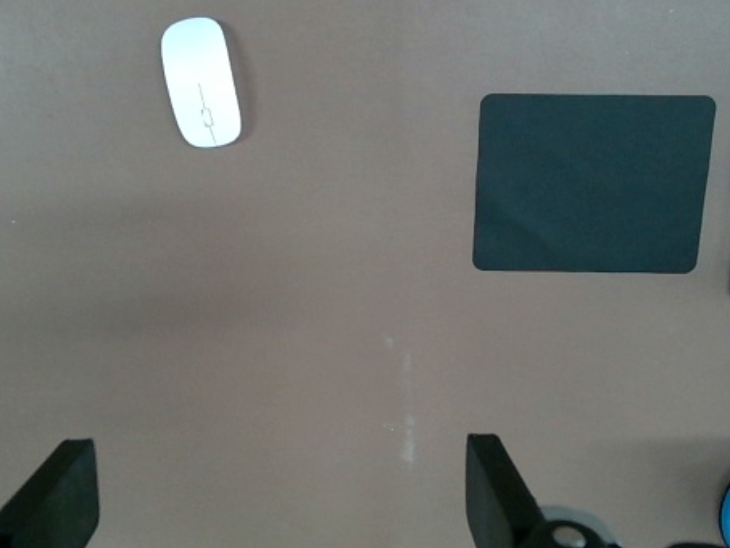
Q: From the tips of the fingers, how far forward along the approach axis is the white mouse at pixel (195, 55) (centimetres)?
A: 40.1 cm
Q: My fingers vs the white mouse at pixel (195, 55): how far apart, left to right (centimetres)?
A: left by 10.3 cm
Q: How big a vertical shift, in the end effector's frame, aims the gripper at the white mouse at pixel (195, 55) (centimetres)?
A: up by 16.5 cm
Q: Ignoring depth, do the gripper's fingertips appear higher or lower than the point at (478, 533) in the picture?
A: higher
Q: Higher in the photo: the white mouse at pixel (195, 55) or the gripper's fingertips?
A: the white mouse at pixel (195, 55)
